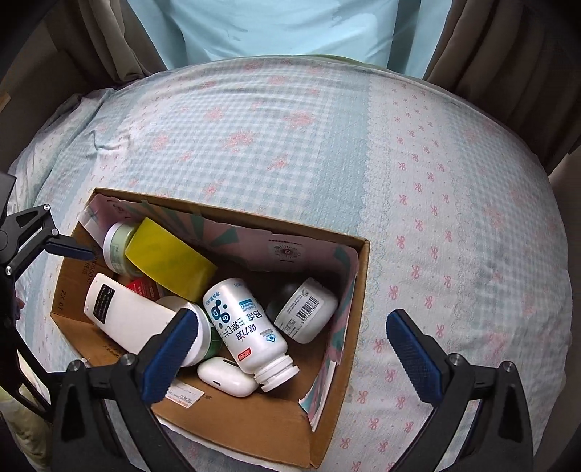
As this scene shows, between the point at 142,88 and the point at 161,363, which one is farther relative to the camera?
the point at 142,88

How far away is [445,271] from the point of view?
223 millimetres

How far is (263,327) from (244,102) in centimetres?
39.6

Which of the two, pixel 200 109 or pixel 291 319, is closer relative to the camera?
pixel 291 319

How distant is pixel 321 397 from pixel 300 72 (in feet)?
1.849

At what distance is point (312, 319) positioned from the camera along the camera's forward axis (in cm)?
17.3

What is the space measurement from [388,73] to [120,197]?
1.929 ft

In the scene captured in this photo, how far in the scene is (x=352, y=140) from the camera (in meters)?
0.302

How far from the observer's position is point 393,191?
265mm

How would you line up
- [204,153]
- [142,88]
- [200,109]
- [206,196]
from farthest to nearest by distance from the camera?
[142,88]
[200,109]
[204,153]
[206,196]

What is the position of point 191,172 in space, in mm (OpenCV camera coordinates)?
(-150, -114, 301)

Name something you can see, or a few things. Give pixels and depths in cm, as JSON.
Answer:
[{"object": "blue checked bedspread", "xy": [436, 182], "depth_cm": 26.7}]

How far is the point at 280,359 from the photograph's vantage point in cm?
17.0

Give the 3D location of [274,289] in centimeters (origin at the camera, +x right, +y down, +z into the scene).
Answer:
(-1.7, 4.4, 22.8)

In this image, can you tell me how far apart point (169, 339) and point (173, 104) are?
53.8 cm

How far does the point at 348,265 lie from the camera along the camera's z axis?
0.171 metres

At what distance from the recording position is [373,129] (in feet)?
1.017

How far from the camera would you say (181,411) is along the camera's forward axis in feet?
0.391
